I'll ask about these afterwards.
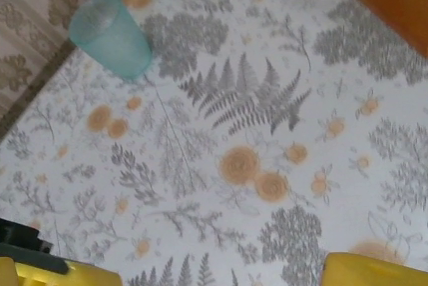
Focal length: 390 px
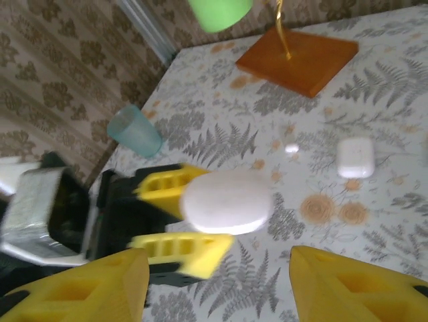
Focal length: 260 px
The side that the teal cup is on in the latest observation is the left.
